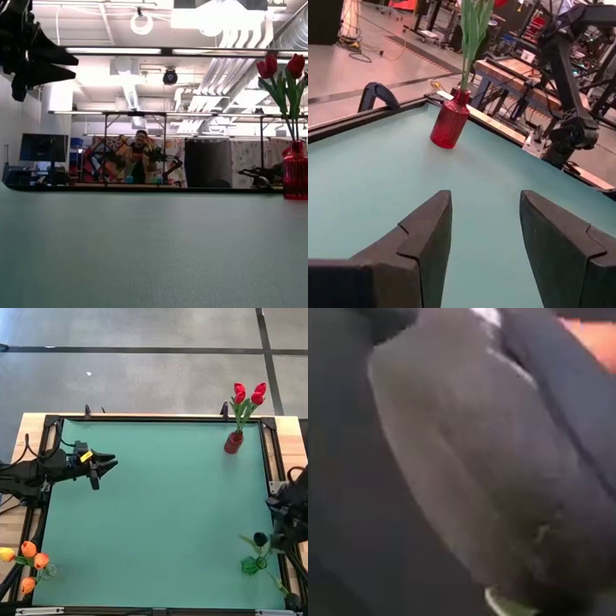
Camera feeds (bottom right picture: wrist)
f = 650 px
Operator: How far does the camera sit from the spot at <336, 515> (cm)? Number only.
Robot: 72.7
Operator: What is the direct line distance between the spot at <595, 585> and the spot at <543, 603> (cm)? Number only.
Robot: 0.9
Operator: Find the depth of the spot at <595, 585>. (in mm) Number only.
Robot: 96
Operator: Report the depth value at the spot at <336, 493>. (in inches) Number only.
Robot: 28.7
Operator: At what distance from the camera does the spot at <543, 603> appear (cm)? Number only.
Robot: 9.8
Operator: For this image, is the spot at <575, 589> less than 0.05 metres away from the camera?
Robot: no
